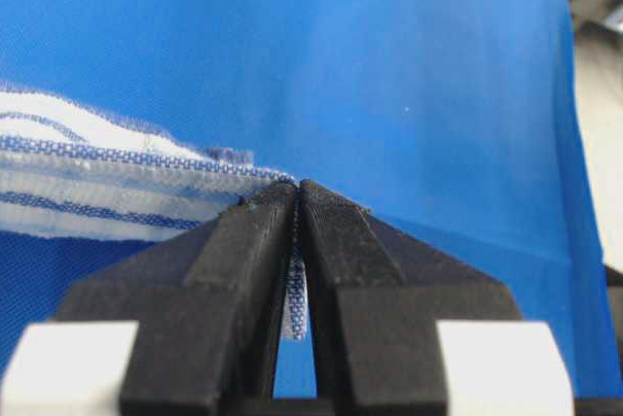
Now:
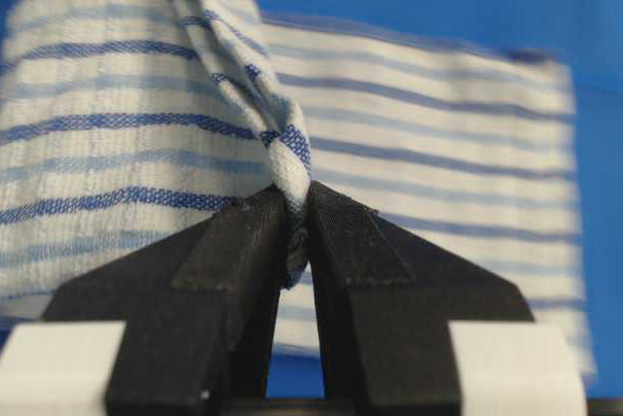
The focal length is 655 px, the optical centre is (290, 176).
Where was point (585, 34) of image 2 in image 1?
[285, 126]
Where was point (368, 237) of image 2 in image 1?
on the gripper
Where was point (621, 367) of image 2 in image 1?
out of view
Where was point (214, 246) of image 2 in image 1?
on the gripper
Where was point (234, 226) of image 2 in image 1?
on the gripper
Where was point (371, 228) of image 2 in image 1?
on the gripper
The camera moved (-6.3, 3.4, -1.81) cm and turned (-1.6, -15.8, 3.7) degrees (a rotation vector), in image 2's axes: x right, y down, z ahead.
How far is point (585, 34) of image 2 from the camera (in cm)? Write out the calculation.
In image 1: (285, 126)
Lens distortion: small
With the camera's turn undone = (285, 126) rotated by (1.6, 15.8, -3.7) degrees = (466, 100)
Parallax in x = 466 − 585 = -119 px
Pixels from centre = 466 − 290 = 176 px
Depth = (focal length × move right − pixels from centre × move ahead) / parallax = (655 × (-6.3) − 176 × (-1.81)) / (-119) = (-4126.5 − (-318.56)) / (-119) = -3807.94 / (-119) = 32.0 cm
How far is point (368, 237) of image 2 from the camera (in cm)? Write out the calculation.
In image 1: it moves with the camera, so can't triangulate
Depth ≈ 10.3 cm
